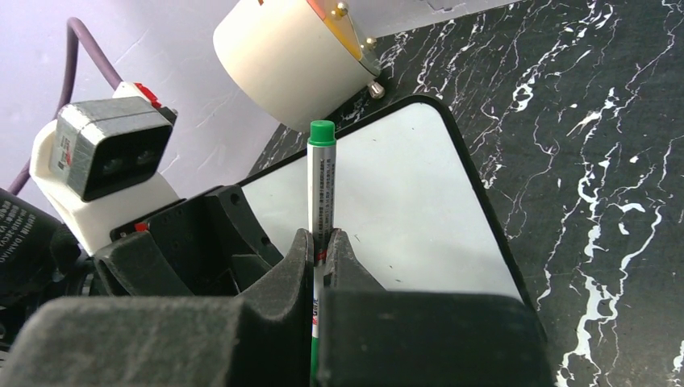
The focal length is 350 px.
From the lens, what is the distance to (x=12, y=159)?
1.971ft

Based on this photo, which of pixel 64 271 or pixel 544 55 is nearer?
pixel 64 271

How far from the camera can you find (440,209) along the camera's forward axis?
9.50 inches

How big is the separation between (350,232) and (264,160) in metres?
0.551

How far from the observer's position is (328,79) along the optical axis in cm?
53.6

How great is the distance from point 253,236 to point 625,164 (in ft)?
1.060

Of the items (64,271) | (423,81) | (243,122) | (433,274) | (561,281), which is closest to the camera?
(64,271)

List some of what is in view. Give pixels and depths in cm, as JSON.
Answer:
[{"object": "whiteboard marker", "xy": [320, 181], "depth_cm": 13.0}]

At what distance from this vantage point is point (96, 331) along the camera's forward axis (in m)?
0.031

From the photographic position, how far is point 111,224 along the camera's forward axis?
0.177 metres

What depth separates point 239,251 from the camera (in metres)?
0.207

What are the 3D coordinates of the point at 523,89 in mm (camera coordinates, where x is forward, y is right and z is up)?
(422, 220, 132)

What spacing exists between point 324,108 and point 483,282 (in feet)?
1.404

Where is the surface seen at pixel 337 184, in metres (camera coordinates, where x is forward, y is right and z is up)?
(0.274, -0.004, 0.010)

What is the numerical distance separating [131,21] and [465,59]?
2.051ft

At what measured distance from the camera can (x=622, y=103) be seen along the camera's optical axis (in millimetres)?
335

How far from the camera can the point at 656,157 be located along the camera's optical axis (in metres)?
0.294

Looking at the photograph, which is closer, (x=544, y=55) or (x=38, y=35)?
(x=544, y=55)
